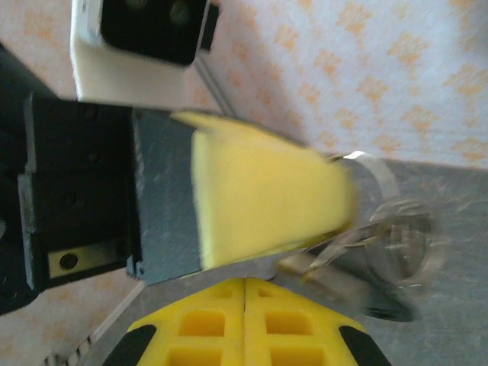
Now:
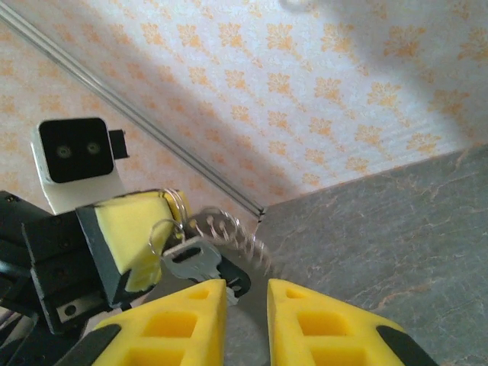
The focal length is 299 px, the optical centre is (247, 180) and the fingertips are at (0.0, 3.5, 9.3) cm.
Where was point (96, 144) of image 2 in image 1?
[185, 9]
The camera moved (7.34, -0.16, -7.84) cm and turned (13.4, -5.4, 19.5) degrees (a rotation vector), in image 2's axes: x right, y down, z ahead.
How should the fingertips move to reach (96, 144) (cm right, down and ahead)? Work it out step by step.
Match in image 1: (185, 9)
Lens distortion: small
Corrected for the turn = (185, 9) rotated by (-13.4, 5.4, -19.5) degrees = (181, 115)
Shift in x = 181 - 96 = 85 px
Pixels from centre = 181 - 247 = -66 px
Depth = (focal length * move right - pixels from centre * move ahead) / shift = (299 * 7.34 - (-66) * (-7.84)) / 85 = (2194.66 - 517.44) / 85 = 1677.22 / 85 = 19.7 cm
Right of the camera = (x - centre x) * depth / focal length = (96 - 247) * 19.7 / 299 = -9.9 cm
Down from the camera = (y - centre y) * depth / focal length = (144 - 180) * 19.7 / 299 = -2.4 cm
Offset = (right, down, depth) - fingertips = (-9.9, -2.4, 19.7) - (0.0, 3.5, 9.3) = (-9.9, -5.9, 10.4) cm
Between the fingers? no
